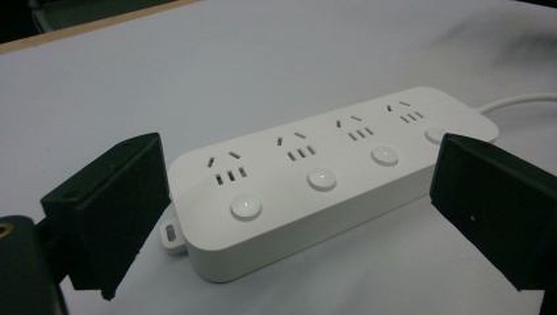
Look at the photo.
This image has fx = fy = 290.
- Which is nearer to the camera, would you say: the spot at pixel (322, 138) or the spot at pixel (279, 276)?
- the spot at pixel (279, 276)
- what is distance of the strip at (329, 177) to the camera
Round it.
- about 6 in
- depth check: the spot at pixel (213, 62) beyond the spot at pixel (145, 227)?
- yes
- Along the viewing direction, how far away is the spot at pixel (361, 139)? Round it.
- about 7 in
- How far into the scene is the spot at pixel (390, 129), counting from the camera? Round it.
- about 7 in
- what depth is the spot at pixel (272, 126) at
Round it.
- about 9 in
- Work out how far the spot at pixel (213, 62) is from the strip at (329, 177). Round it.
- about 9 in
